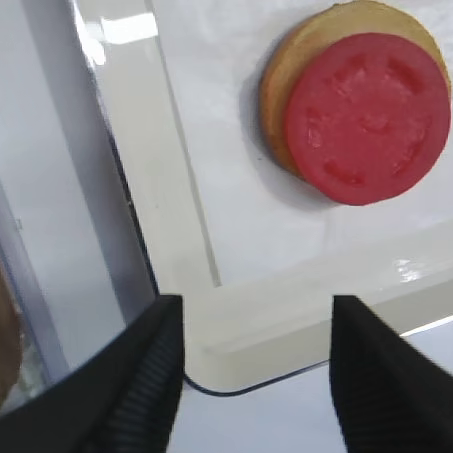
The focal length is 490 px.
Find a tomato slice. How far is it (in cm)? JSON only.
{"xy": [368, 114], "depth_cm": 23.4}
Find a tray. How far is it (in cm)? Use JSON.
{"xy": [257, 250], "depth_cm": 26.2}
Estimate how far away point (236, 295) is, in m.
0.265
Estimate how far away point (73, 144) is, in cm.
22.8
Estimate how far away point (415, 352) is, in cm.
9.0
